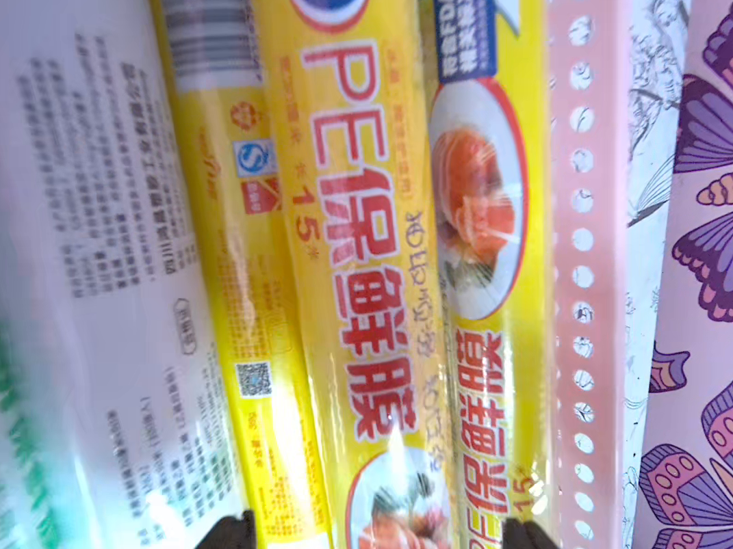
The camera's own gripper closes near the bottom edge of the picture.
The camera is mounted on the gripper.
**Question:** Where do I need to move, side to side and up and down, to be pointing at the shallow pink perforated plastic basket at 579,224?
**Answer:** 7 cm right, 3 cm up.

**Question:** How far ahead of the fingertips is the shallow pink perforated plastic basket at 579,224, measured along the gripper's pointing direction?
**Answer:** Approximately 9 cm.

